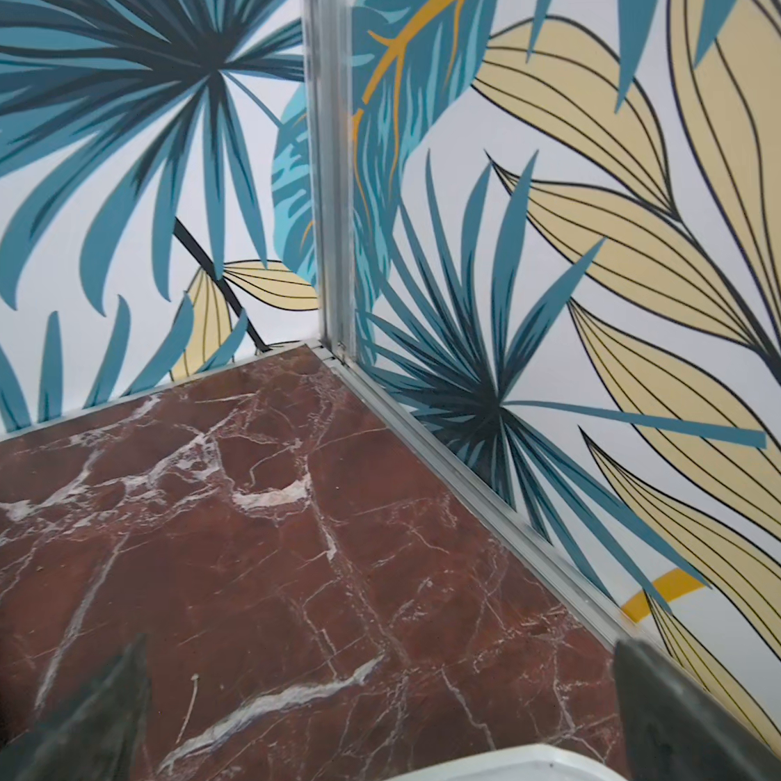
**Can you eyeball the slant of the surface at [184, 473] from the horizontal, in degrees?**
0

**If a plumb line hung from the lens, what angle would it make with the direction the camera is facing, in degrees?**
55

